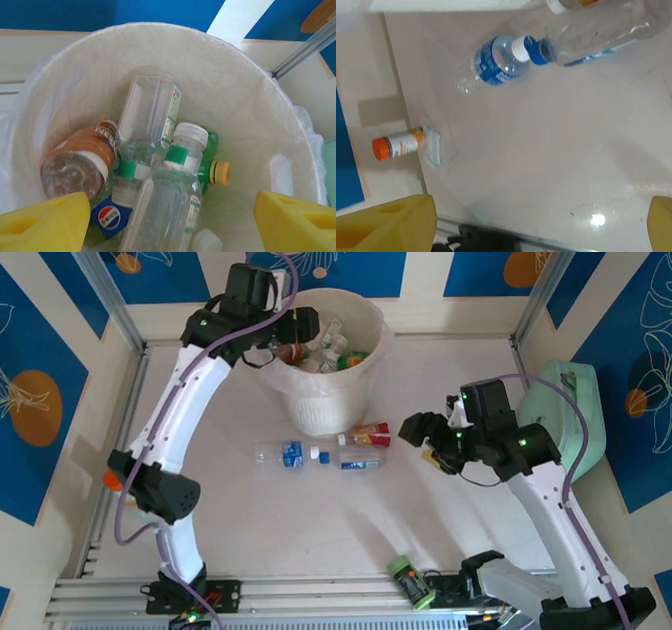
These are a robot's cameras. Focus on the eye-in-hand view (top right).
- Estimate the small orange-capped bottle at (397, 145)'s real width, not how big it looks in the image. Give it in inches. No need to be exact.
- Just about 2 inches.
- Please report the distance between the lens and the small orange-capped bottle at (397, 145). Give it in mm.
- About 652 millimetres.
